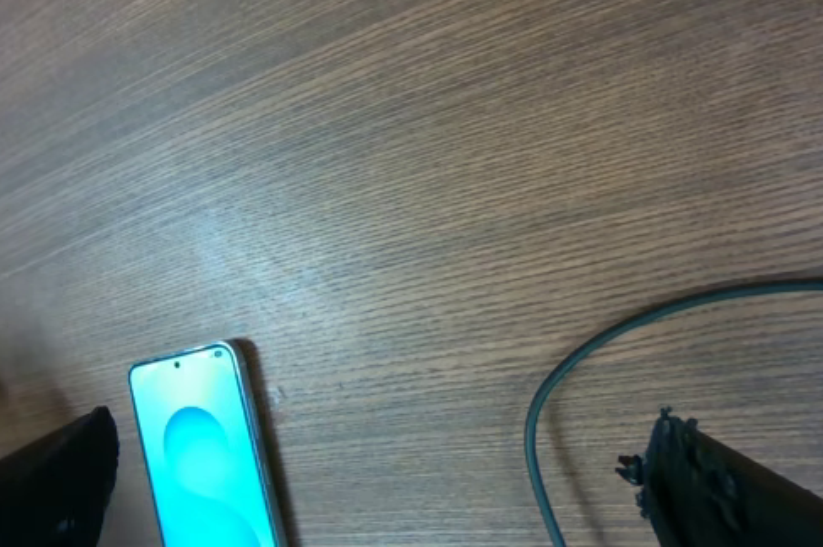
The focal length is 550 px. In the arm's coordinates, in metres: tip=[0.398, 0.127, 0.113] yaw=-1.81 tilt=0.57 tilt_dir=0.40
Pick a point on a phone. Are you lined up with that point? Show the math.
Phone: at (215, 503)
Going straight down, the gripper lands at: (498, 340)
Offset right in the picture ≈ -0.131 m
Offset up in the picture ≈ -0.083 m
Picture right, in the arm's axes = (cos(yaw), sin(yaw)) = (cos(-1.81), sin(-1.81)) = (-0.237, -0.972)
Picture up, in the arm's axes = (-sin(yaw), cos(yaw)) = (0.972, -0.237)
Move = offset right × picture right + offset up × picture up = -0.131 × (-0.237, -0.972) + (-0.083) × (0.972, -0.237) = (-0.050, 0.147) m
Goal = tip + move = (0.398, 0.127) + (-0.050, 0.147) = (0.348, 0.274) m
Distance to move = √((-0.050)² + 0.147²) = 0.155 m
Lined up (within 0.02 m)? 0.155 ≥ 0.02, so no
